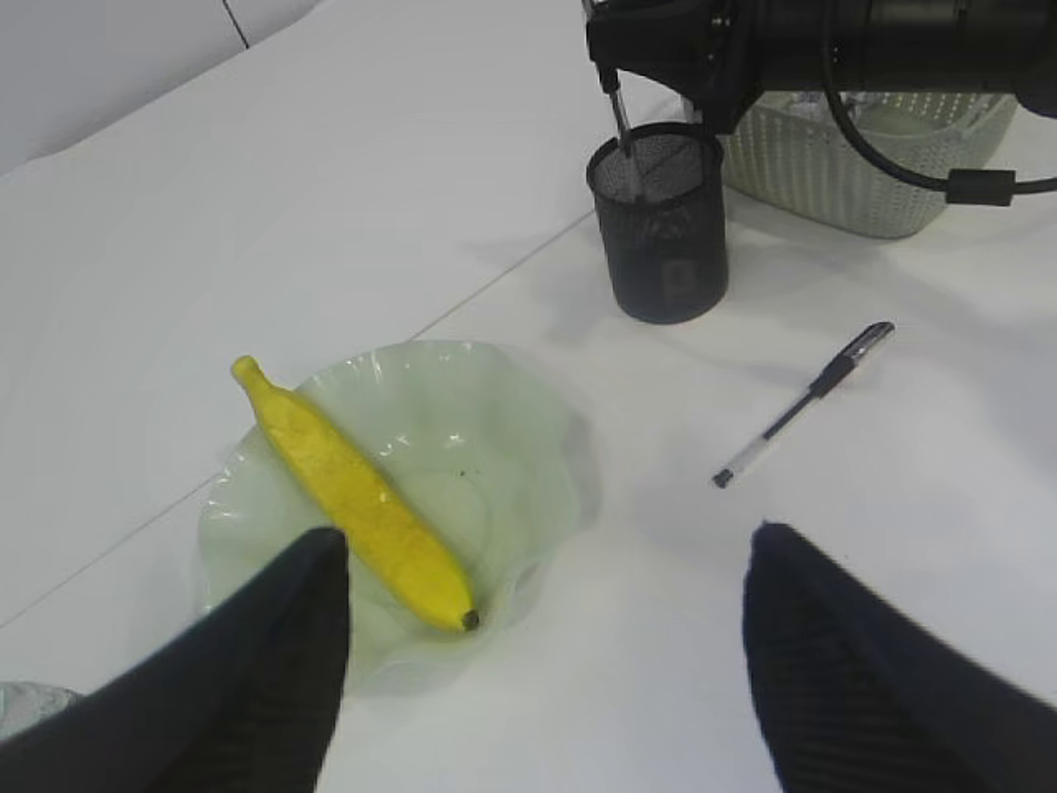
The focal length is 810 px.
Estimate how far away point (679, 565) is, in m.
0.440
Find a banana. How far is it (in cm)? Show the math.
Position in the image: (390, 537)
Edge pixels: (233, 366), (473, 628)
Span in pixels = √((473 - 233)² + (628 - 366)²) = 355 px
Actual span ≈ 19.7 cm
Depth = focal length · actual span / span in pixels = 810 · 19.7 / 355 = 44.9 cm
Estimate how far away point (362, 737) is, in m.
0.419
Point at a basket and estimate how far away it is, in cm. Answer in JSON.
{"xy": [790, 161], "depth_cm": 55.3}
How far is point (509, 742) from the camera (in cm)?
40.1
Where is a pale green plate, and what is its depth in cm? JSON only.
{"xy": [474, 438], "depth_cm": 51.2}
